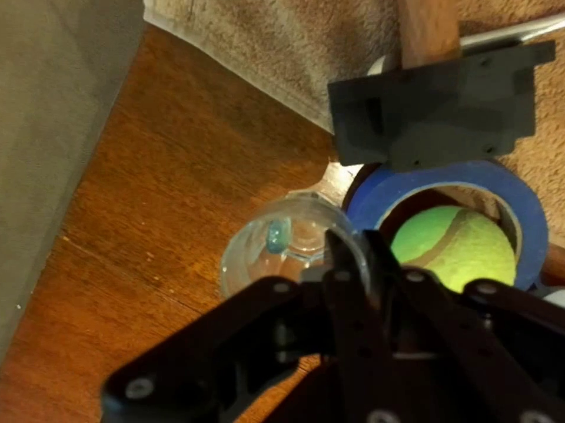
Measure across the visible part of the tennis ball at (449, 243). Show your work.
Physical span ≈ 5.9 cm
Opposite edges: (406, 221), (514, 276)
Apparent span = √((514 − 406)² + (276 − 221)²) = 121 px
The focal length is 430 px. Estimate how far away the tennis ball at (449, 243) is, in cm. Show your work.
Distance = focal length × physical span / apparent span = 430 × 5.9 / 121 = 21.0 cm
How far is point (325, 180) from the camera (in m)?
0.264
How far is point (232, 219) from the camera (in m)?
0.278
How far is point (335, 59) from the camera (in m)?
0.232
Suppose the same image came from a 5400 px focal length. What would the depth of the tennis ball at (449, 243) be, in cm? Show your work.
Distance = focal length × physical span / apparent span = 5400 × 5.9 / 121 = 263.3 cm
